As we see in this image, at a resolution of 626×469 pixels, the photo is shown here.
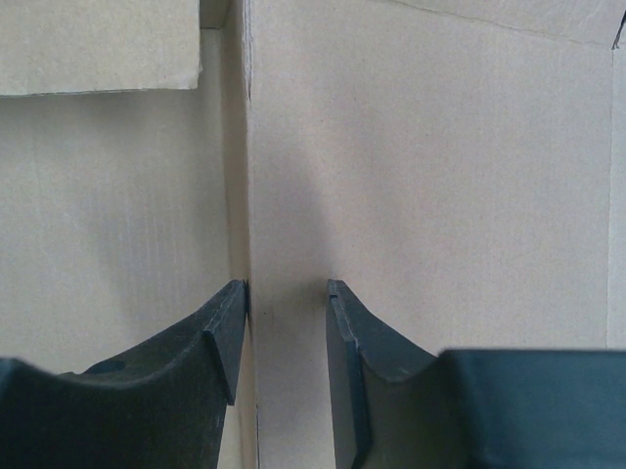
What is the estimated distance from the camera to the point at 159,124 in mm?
181

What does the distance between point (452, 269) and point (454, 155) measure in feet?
0.149

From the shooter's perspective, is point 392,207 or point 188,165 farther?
point 188,165

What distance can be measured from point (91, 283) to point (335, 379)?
0.433ft

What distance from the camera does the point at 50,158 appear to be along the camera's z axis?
17.5 centimetres

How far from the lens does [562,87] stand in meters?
0.197

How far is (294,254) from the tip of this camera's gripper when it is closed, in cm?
1.5

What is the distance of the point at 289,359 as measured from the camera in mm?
146

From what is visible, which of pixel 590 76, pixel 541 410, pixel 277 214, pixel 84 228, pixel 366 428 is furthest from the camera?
pixel 590 76

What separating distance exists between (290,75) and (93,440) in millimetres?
115

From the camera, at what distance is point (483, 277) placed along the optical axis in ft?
0.594

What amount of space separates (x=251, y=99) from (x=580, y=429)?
121 mm

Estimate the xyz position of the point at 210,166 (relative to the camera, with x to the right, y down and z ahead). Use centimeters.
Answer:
(-4.5, -3.0, 18.7)

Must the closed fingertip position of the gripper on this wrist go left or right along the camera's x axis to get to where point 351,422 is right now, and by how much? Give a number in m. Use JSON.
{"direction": "right", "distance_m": 0.018}

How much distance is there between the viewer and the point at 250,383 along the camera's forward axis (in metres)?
0.146

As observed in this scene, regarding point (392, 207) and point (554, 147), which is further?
point (554, 147)

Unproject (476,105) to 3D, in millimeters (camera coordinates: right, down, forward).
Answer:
(67, -53, 174)

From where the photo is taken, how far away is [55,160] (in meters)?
0.176

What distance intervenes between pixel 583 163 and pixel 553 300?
6.7cm

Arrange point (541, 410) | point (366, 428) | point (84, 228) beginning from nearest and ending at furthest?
point (541, 410) < point (366, 428) < point (84, 228)

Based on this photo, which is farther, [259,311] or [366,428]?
[259,311]

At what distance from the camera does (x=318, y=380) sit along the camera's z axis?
0.151m

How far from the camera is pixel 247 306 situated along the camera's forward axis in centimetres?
14.3

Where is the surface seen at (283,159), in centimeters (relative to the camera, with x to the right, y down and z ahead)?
(-1.0, -2.4, 13.7)

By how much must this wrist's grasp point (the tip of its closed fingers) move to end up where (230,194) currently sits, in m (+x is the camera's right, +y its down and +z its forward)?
(-0.024, -0.036, 0.028)

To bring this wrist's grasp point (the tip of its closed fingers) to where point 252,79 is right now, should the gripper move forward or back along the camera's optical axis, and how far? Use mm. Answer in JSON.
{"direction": "back", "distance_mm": 19}

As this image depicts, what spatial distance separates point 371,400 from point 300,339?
3.57 inches
